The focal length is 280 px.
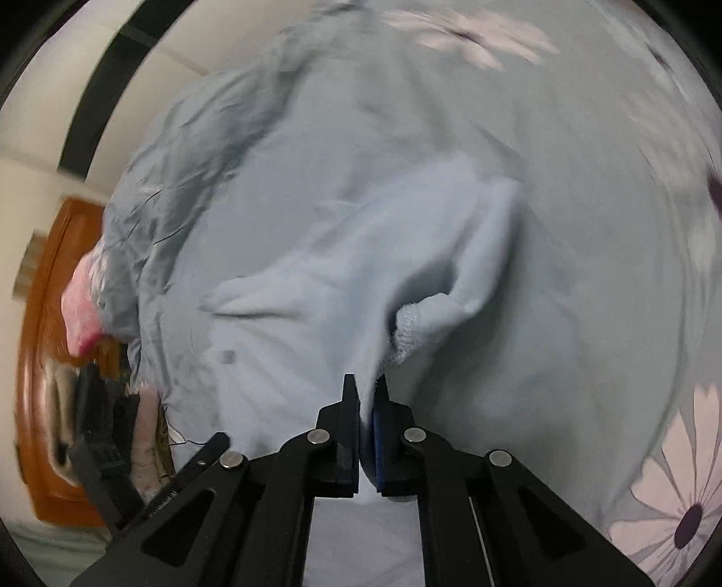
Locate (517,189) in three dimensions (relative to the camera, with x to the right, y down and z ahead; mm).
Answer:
(108, -82, 155)

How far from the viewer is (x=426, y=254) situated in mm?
174

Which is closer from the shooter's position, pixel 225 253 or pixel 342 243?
pixel 342 243

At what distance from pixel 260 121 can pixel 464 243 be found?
1.489ft

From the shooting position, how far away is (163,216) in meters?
0.414

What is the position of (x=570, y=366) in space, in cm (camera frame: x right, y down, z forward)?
(13.1, 3.6, 13.2)

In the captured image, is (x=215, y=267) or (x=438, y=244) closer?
(x=438, y=244)

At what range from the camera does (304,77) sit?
37.1cm

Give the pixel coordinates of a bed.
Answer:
(587, 136)

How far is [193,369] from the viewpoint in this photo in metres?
0.378

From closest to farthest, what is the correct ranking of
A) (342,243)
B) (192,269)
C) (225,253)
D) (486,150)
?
(486,150) < (342,243) < (225,253) < (192,269)

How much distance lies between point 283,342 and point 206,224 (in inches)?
12.87

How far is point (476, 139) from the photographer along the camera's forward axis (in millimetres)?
176

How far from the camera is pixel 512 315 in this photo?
154mm

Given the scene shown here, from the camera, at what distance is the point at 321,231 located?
9.91 inches

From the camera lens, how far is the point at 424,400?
0.174 meters

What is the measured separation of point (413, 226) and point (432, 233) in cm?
1.9

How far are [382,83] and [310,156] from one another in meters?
0.125
